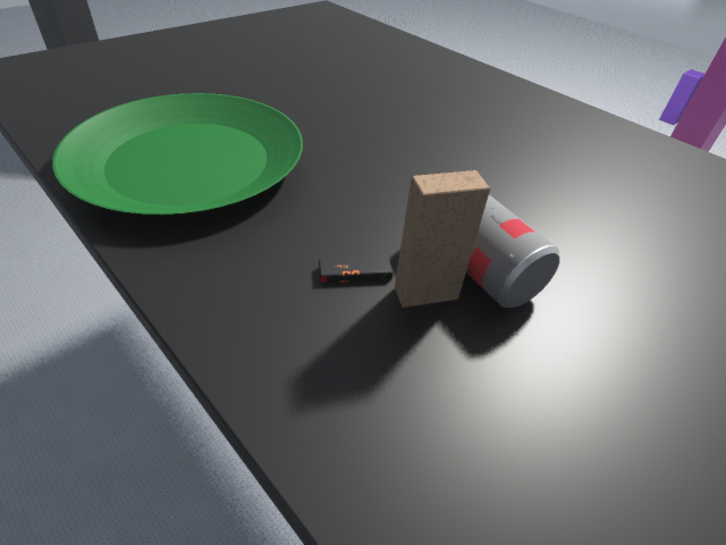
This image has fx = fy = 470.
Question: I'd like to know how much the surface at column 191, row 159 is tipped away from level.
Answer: 0°.

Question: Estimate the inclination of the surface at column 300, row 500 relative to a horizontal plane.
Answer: 0°.

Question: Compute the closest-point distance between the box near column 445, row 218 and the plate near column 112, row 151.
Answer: 17 centimeters.

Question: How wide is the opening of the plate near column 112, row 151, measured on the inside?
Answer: 26 centimeters.

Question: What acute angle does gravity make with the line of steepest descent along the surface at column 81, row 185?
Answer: 62°.

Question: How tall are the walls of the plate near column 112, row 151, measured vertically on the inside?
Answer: 2 centimeters.

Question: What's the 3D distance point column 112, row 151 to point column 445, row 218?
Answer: 42 centimeters.

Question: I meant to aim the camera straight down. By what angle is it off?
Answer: 46°.

